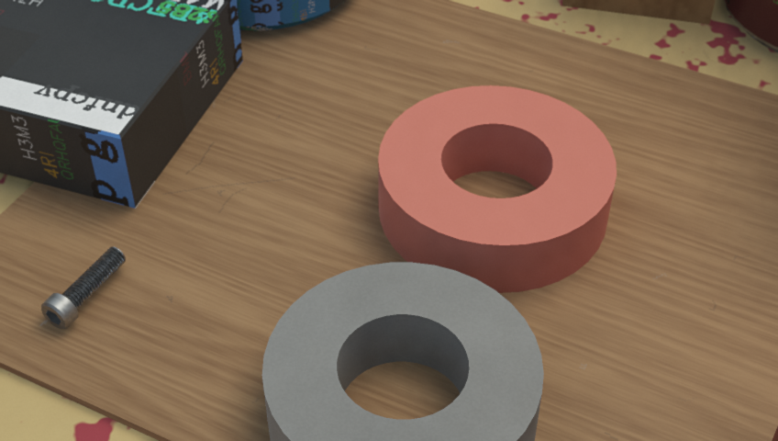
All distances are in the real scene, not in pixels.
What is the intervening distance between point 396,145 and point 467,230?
0.129 ft

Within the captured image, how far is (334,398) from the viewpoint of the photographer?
0.275 metres

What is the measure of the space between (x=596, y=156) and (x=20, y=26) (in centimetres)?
18.1

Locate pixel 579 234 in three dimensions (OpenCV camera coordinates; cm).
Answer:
(5.2, 0.4, 31.8)

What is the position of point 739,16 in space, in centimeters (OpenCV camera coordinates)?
(12.3, -7.1, 41.0)

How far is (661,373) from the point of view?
1.000ft

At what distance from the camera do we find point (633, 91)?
388 millimetres

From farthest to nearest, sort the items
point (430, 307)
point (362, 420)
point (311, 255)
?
point (311, 255) → point (430, 307) → point (362, 420)

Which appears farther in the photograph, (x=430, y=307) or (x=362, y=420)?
(x=430, y=307)

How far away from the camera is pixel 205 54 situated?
0.368 m

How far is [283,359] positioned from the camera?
0.284 metres

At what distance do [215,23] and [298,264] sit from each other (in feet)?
0.289

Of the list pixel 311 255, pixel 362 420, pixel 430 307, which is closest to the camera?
pixel 362 420

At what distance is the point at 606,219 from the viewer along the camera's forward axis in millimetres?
333

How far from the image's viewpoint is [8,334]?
1.029ft

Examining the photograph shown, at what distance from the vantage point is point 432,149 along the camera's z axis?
0.338 m

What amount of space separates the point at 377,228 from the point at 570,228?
5.9 cm

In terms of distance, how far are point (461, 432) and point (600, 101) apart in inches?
6.06

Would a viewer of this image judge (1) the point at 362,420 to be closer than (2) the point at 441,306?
Yes

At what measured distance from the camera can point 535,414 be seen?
0.273m

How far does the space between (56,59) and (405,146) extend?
10.9 cm

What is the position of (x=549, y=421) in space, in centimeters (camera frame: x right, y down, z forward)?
(4.0, 5.0, 29.4)
